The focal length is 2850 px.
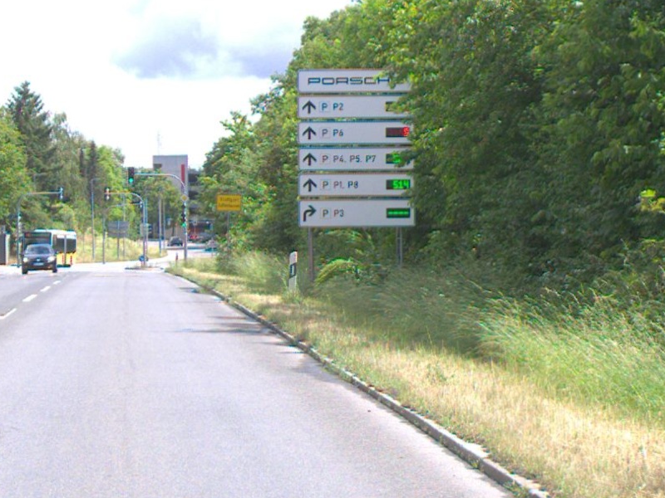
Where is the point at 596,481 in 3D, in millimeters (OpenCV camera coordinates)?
(1454, 1278, 15830)

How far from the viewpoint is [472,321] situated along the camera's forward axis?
36.3 m

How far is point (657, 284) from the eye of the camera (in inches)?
1185

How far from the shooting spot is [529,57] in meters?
42.4

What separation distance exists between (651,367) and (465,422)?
140 inches

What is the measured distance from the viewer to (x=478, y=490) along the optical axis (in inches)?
664

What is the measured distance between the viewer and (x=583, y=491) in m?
15.4

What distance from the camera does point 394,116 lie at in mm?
61064

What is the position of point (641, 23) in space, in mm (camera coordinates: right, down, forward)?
(3584, -2602, 33429)

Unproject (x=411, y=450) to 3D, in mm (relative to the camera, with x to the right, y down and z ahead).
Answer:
(538, 1369, 19568)

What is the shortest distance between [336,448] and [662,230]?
53.9 ft

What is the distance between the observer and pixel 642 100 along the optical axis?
35.1m

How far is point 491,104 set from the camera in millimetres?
44122

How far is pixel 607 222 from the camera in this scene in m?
37.6
